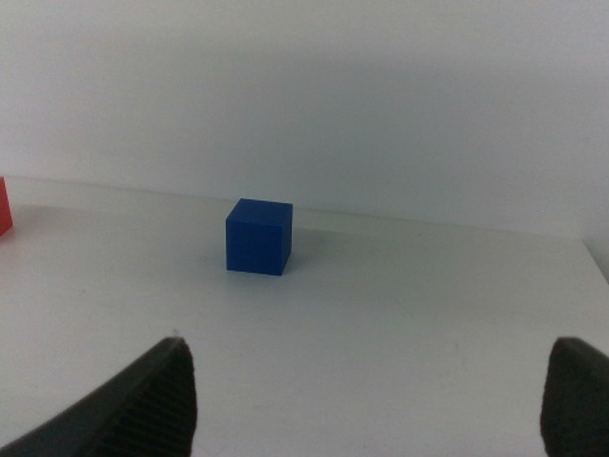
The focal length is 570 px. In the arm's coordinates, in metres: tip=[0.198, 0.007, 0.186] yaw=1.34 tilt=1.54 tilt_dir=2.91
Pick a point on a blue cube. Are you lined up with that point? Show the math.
Blue cube: pixel (259, 238)
Going straight down, the gripper lands: below the image
Error right in the image ≈ -0.069 m
Error up in the image ≈ 0.363 m
Image right, in the arm's axes = (cos(yaw), sin(yaw)) = (cos(1.34), sin(1.34)) = (0.229, 0.973)
Image up, in the arm's axes = (-sin(yaw), cos(yaw)) = (-0.973, 0.229)
Move = error right · image right + error up · image up = -0.069 · (0.229, 0.973) + 0.363 · (-0.973, 0.229) = (-0.369, 0.016) m
Goal = tip + move = (0.198, 0.007) + (-0.369, 0.016) = (-0.171, 0.023) m
Distance to move = √((-0.369)² + 0.016²) = 0.369 m
Lined up (within 0.02 m)? 0.369 ≥ 0.02, so no
